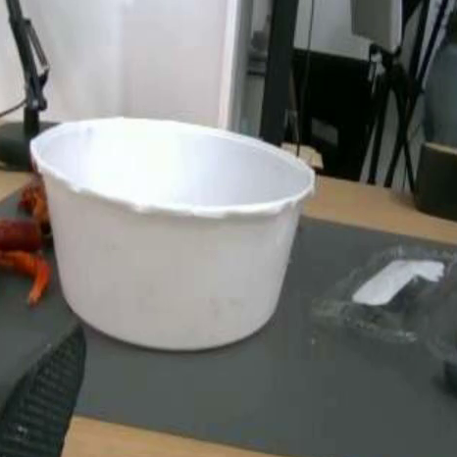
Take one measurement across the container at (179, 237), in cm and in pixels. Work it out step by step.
Actual size ≈ 17.2 cm
Opposite edges: (51, 216), (289, 255)
Apparent size = √((289 − 51)² + (255 − 216)²) = 241 px
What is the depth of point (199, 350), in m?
0.352
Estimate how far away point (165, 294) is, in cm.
32.1
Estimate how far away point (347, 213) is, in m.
0.686
